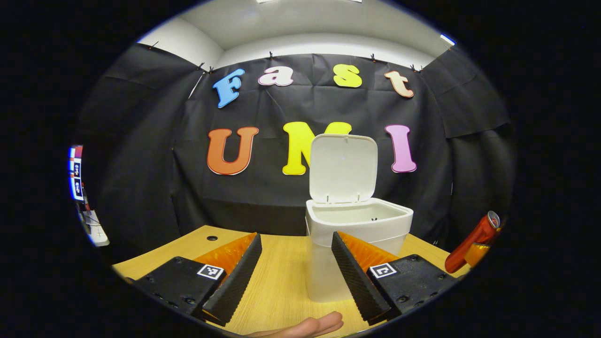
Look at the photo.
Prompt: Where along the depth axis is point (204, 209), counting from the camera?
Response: Roughly 65.9 centimeters.

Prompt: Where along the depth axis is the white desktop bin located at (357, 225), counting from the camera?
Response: Roughly 17.4 centimeters.

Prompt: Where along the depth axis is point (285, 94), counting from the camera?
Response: Roughly 71.8 centimeters.

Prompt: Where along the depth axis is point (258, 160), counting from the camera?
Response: Roughly 68.5 centimeters.

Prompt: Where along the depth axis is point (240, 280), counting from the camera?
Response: Roughly 7.1 centimeters.

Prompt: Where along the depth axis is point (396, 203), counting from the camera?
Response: Roughly 64.7 centimeters.

